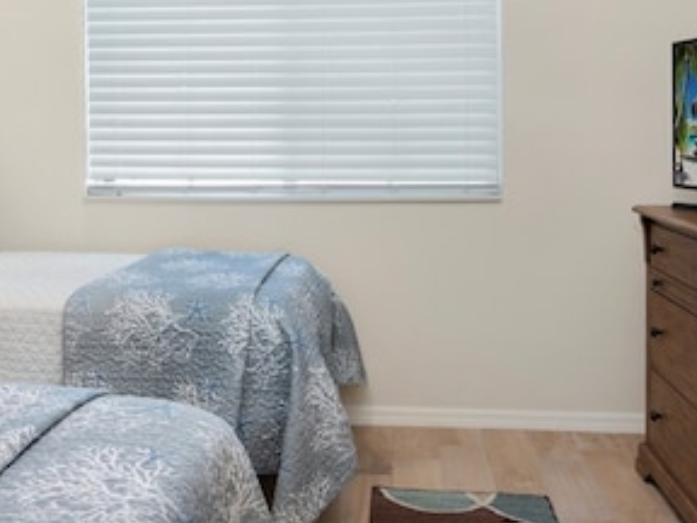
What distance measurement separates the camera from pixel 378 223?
332 cm

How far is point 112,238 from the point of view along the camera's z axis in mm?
3387

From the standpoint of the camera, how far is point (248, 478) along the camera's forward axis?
1457mm

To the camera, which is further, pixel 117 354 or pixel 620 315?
pixel 620 315

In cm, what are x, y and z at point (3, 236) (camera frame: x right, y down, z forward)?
(-153, -12, 341)

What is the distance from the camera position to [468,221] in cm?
331

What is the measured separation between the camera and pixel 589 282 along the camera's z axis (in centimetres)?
333

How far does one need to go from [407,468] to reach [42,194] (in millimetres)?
1910

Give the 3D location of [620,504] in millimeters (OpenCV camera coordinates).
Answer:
(886, 784, 2755)

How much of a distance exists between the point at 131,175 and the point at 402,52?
129cm

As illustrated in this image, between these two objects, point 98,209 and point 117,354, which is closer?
point 117,354

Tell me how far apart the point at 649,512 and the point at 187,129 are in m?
2.24

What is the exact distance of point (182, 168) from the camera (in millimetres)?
3358

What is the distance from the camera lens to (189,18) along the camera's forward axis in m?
3.26

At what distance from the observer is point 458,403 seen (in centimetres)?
340

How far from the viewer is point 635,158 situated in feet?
10.7

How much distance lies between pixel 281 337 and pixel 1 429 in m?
1.08

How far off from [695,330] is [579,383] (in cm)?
99

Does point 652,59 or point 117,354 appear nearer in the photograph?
point 117,354

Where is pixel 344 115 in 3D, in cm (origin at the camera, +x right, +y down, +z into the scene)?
(-2, -63, 329)

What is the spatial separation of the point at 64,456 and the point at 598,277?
2.59m
